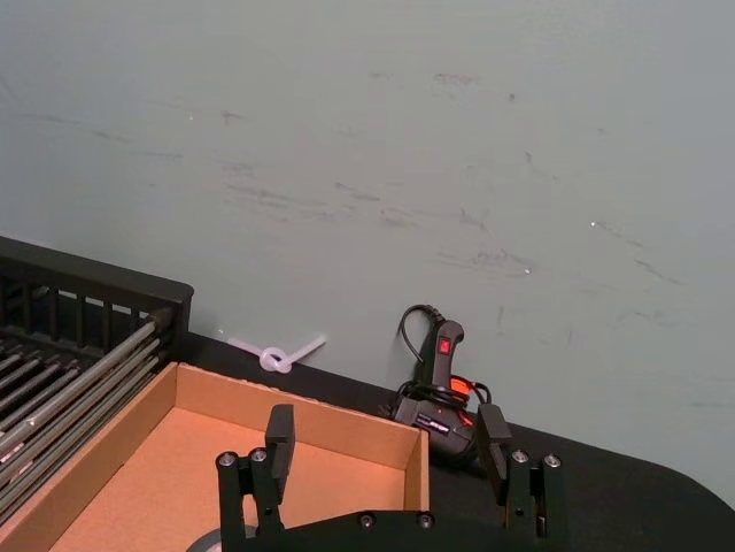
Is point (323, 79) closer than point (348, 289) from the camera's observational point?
Yes

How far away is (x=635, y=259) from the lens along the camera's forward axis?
36.4 cm

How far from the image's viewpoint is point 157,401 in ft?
1.055

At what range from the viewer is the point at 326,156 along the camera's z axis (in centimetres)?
37.4

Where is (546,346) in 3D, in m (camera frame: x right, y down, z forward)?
(0.156, 0.057, 0.400)

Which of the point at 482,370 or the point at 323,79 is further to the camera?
the point at 482,370

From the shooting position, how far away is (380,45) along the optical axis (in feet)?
1.120

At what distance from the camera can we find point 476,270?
386 millimetres

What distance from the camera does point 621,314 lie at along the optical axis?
1.249ft

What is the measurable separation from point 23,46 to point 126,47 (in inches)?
3.94

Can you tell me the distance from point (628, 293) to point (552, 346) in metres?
0.076

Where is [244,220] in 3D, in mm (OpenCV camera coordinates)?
(-113, -56, 405)

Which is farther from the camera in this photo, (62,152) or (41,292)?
(62,152)

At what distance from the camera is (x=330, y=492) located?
0.309 metres

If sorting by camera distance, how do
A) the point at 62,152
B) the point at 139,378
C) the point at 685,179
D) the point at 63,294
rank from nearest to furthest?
1. the point at 139,378
2. the point at 685,179
3. the point at 63,294
4. the point at 62,152

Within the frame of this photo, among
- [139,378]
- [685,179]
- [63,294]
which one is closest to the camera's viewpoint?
[139,378]

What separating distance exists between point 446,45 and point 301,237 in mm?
192

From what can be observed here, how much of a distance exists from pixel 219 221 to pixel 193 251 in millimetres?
43

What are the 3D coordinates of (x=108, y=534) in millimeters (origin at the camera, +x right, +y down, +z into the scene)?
(-146, 140, 249)

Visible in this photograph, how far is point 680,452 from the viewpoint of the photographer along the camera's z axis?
0.417 metres

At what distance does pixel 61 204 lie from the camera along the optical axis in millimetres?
435

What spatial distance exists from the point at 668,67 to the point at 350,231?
0.264m

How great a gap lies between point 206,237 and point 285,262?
79 millimetres
